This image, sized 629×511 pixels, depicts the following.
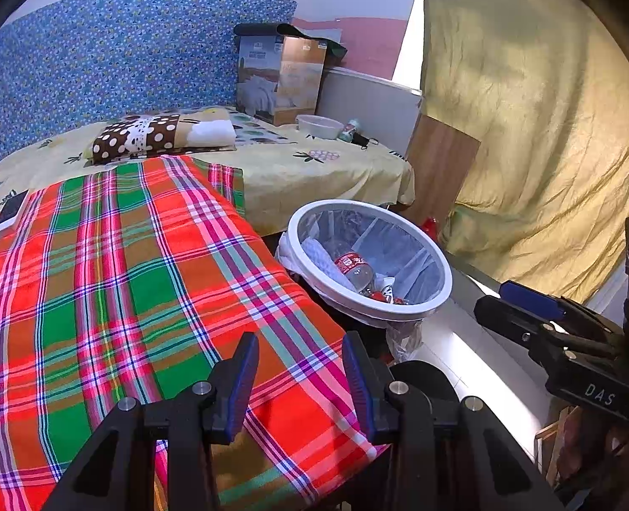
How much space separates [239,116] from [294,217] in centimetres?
115.0

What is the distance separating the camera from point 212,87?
3.905 ft

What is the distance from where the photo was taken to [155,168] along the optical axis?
38.3 centimetres

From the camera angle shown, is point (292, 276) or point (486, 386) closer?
point (292, 276)

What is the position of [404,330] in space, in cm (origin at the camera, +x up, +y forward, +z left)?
(-8.8, 29.0, -10.8)

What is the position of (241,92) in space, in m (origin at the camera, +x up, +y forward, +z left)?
(0.953, 1.249, 0.407)

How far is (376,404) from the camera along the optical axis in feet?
0.224

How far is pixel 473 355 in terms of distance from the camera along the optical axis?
0.883m

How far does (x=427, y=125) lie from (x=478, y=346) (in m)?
0.981

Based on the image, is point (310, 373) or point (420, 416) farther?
point (310, 373)

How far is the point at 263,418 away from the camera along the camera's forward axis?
14.7 centimetres

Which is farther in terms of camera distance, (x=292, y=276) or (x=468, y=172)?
(x=468, y=172)

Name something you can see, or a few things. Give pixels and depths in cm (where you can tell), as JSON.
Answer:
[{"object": "plaid blanket", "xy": [116, 270], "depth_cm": 20.9}, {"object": "white trash bin", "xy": [390, 308], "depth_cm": 26.2}, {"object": "red label", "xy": [356, 268], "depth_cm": 37.1}, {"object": "yellow curtain", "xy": [538, 123]}]

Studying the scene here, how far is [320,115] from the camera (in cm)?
136.1

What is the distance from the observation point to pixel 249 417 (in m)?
0.145

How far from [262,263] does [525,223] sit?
109.6 centimetres

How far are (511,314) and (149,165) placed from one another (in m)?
0.529

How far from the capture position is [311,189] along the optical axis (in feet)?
2.537
